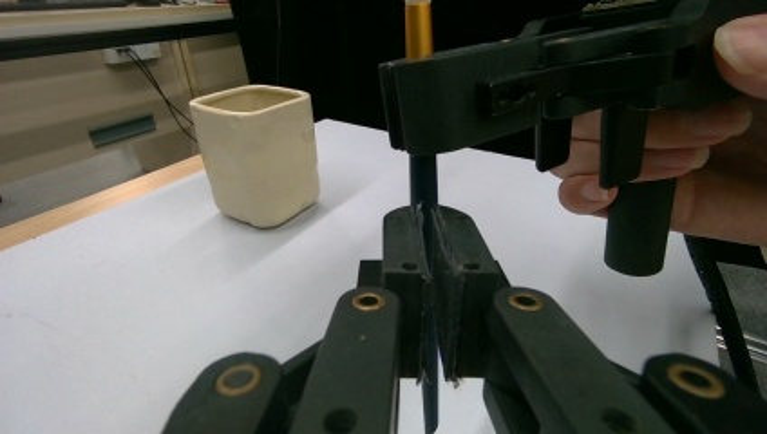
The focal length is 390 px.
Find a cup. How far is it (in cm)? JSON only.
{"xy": [254, 120], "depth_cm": 29.6}
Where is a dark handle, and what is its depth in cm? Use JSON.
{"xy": [643, 205], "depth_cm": 16.5}
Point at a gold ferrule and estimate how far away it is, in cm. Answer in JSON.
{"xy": [418, 46], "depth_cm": 11.6}
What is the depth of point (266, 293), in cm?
28.4
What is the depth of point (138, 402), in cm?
21.1
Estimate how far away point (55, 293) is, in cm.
28.5
